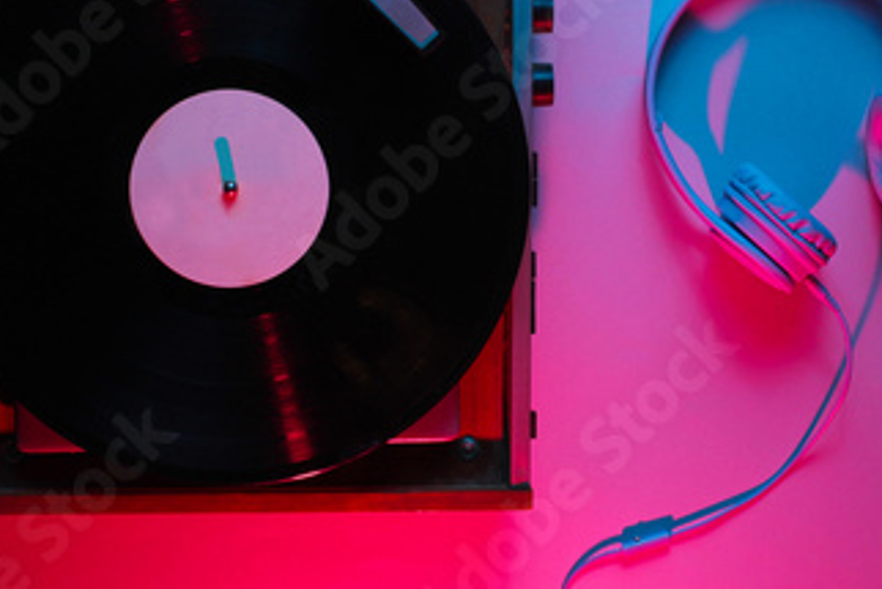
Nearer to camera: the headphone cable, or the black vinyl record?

the black vinyl record

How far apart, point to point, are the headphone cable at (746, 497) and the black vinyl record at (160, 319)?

346 mm

